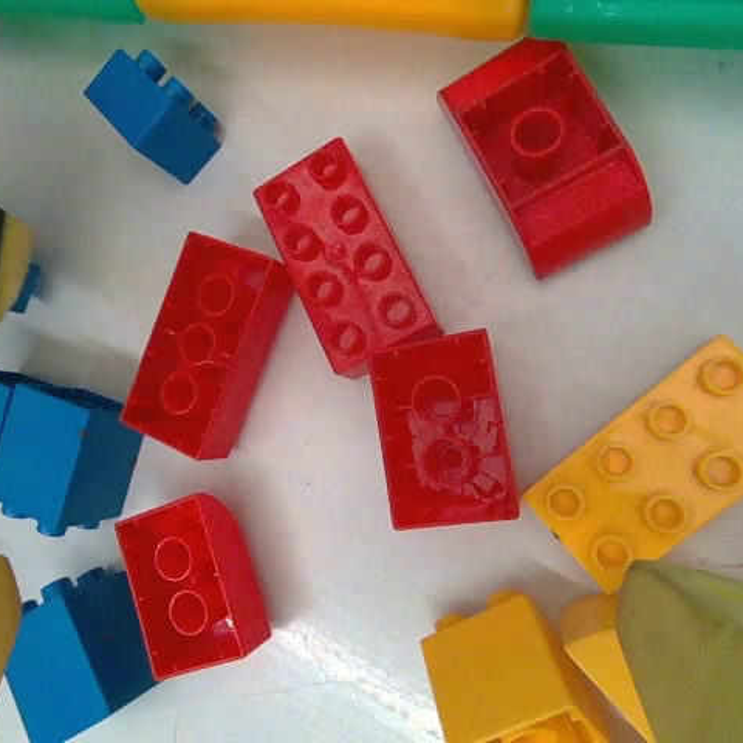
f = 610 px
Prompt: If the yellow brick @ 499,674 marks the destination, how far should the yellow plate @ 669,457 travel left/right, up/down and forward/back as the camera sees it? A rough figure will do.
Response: 43 millimetres left, 52 millimetres down, 4 millimetres back.

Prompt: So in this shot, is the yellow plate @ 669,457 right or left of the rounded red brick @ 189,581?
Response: Right.

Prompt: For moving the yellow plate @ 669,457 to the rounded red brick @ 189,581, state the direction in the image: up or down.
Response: Down.

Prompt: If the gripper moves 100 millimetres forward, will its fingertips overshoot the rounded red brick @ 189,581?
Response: Yes.

